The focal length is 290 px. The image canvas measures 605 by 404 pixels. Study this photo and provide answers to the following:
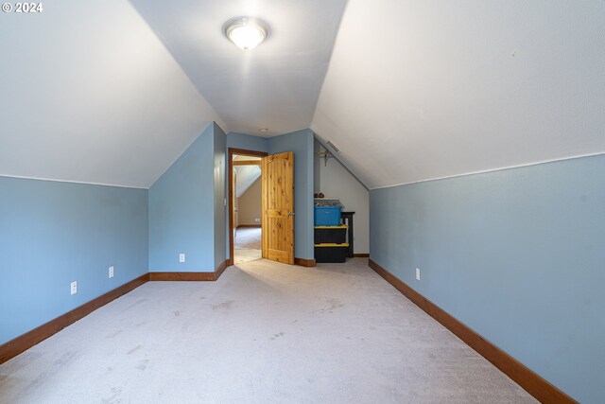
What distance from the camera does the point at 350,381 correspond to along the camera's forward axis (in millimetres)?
1738

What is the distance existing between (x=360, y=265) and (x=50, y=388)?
13.1 feet

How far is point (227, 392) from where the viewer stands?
1645 millimetres

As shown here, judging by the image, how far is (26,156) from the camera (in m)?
2.01

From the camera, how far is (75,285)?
2.59 meters

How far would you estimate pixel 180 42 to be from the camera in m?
2.21

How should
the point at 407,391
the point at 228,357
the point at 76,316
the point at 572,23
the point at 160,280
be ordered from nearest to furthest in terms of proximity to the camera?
the point at 572,23, the point at 407,391, the point at 228,357, the point at 76,316, the point at 160,280

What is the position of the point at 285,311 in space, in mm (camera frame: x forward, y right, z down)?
(2826, -170, 1068)

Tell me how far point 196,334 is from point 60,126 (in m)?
1.85

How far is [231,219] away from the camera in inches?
192

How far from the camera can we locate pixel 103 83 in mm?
2072

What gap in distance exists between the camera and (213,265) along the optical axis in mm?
3947

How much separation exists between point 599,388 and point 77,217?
3.69m

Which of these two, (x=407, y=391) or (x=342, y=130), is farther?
(x=342, y=130)

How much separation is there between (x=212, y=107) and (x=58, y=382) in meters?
3.01

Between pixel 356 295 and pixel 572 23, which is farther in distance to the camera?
pixel 356 295

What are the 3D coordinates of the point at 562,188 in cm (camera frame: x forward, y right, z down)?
(145, 130, -7)

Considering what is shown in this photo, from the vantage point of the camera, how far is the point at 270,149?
5.39 metres

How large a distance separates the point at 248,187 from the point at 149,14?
10227mm

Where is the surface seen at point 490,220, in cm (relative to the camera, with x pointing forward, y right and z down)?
(196, 127, 13)

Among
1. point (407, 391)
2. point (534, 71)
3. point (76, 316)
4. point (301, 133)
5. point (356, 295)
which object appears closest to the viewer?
point (534, 71)

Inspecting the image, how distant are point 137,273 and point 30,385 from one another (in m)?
2.05
